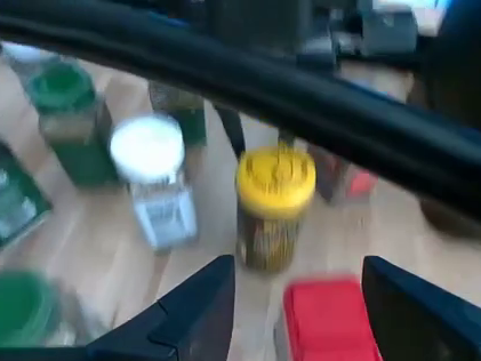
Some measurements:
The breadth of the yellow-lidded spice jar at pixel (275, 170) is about 4.0 centimetres.
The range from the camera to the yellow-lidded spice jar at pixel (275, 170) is 21.7 centimetres.
